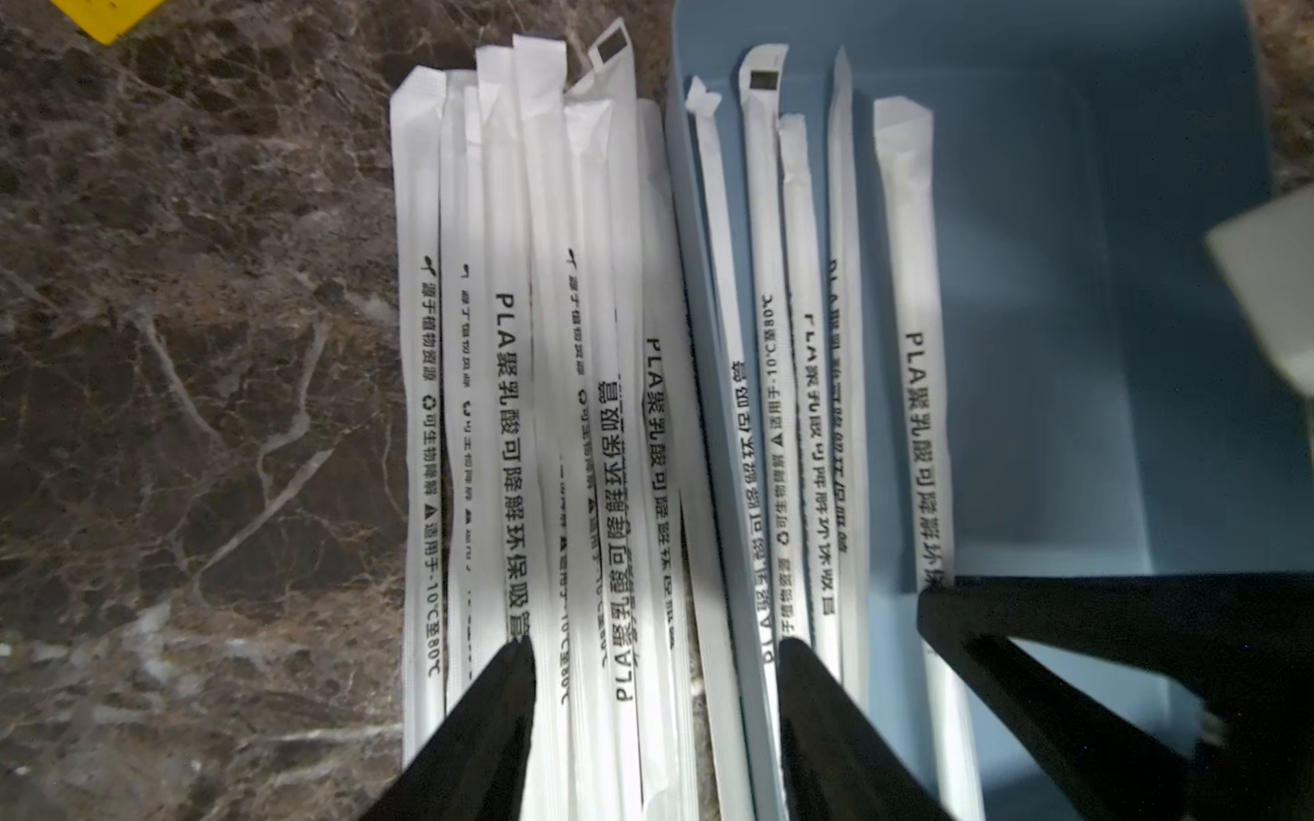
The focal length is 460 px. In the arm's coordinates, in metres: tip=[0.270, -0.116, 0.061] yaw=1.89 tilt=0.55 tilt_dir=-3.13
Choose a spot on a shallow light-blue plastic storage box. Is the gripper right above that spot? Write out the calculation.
Shallow light-blue plastic storage box: at (1129, 442)
Where the gripper would land: (618, 587)
Gap right in the picture: about 0.189 m
Gap up in the picture: about 0.039 m
Picture right, in the arm's axes = (cos(yaw), sin(yaw)) = (cos(1.89), sin(1.89)) = (-0.314, 0.949)
Picture up, in the arm's axes = (-sin(yaw), cos(yaw)) = (-0.949, -0.314)
Move = gap right * picture right + gap up * picture up = 0.189 * (-0.314, 0.949) + 0.039 * (-0.949, -0.314) = (-0.096, 0.167) m
Target = tip + move = (0.270, -0.116) + (-0.096, 0.167) = (0.174, 0.051) m
Length of the move = sqrt((-0.096)^2 + 0.167^2) = 0.193 m
Lined up (within 0.02 m)? 0.193 >= 0.02, so no
